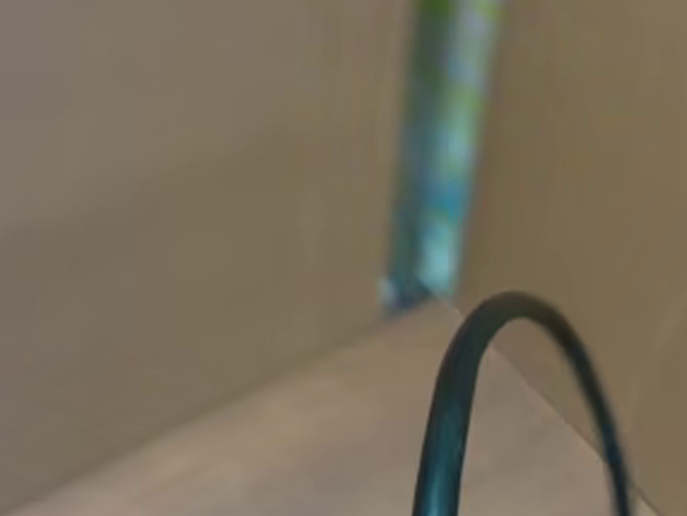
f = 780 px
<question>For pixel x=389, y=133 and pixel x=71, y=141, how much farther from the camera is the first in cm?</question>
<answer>It's 13.3 centimeters farther away.</answer>
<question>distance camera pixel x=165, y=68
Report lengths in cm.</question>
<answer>That's 44.3 centimeters.</answer>
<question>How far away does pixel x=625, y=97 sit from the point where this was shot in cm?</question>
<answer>It's 45.2 centimeters away.</answer>
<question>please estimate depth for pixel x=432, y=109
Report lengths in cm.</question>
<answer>Estimated at 58.9 centimeters.</answer>
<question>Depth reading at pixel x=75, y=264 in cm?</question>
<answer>Roughly 48.8 centimeters.</answer>
